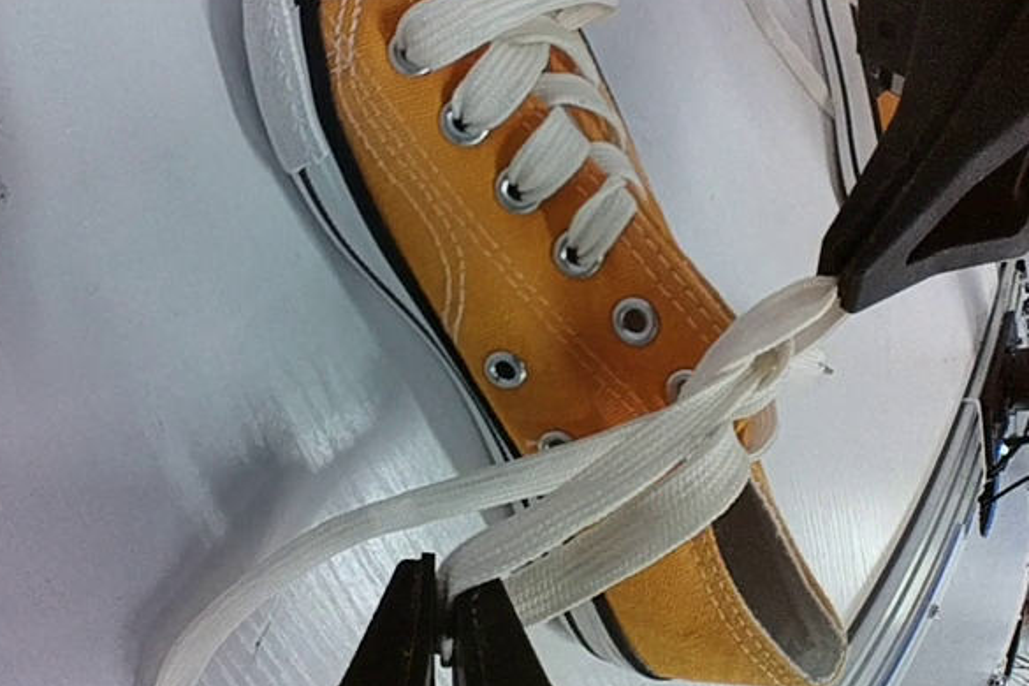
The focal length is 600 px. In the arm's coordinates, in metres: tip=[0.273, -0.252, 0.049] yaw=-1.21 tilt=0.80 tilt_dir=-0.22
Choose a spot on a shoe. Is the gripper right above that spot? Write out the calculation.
Shoe: pixel (449, 131)
Going straight down, the gripper lands at: (377, 537)
Offset right in the picture: about 0.001 m
Offset up in the picture: about 0.081 m
Picture right, in the arm's axes = (cos(yaw), sin(yaw)) = (cos(-1.21), sin(-1.21)) = (0.353, -0.936)
Picture up, in the arm's axes = (-sin(yaw), cos(yaw)) = (0.936, 0.353)
Move = offset right * picture right + offset up * picture up = 0.001 * (0.353, -0.936) + 0.081 * (0.936, 0.353) = (0.076, 0.028) m
Goal = tip + move = (0.273, -0.252) + (0.076, 0.028) = (0.349, -0.224) m
Length of the move = sqrt(0.076^2 + 0.028^2) = 0.081 m
Lined up (within 0.02 m)? 0.081 >= 0.02, so no
